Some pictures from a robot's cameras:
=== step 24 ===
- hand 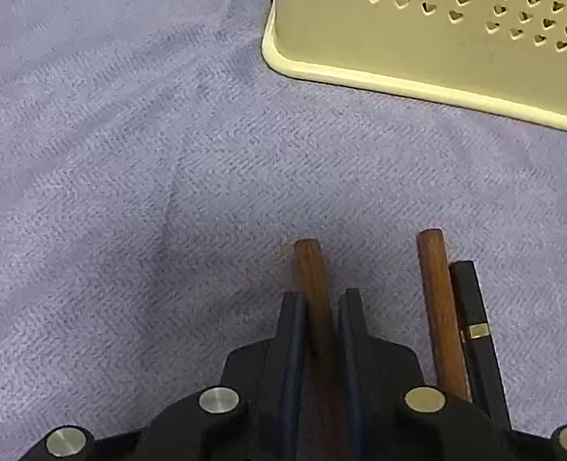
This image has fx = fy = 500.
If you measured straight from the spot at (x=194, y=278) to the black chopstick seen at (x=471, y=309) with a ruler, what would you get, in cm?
7.6 centimetres
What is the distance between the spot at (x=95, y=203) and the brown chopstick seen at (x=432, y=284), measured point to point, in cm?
10.0 centimetres
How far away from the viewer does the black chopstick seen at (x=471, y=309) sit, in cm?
13.0 centimetres
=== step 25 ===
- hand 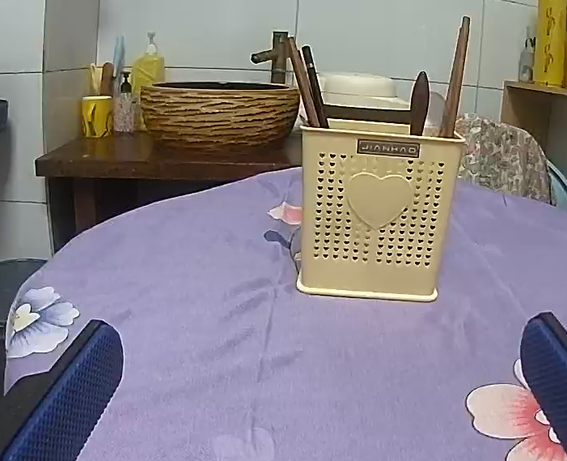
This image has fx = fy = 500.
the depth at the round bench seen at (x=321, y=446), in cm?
27.5 centimetres
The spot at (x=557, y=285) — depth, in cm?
47.5 centimetres
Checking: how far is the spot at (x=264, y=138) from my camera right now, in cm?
107.8 centimetres
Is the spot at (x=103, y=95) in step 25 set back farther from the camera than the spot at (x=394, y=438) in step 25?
yes
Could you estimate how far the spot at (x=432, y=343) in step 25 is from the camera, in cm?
38.2 centimetres
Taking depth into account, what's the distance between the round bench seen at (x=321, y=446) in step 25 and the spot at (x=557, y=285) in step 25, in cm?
34.3 centimetres
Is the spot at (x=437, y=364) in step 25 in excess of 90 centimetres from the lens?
no
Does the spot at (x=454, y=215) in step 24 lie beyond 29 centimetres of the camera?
no
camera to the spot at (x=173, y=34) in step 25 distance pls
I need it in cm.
133.9 centimetres
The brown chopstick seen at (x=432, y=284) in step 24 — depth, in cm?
13.3 centimetres
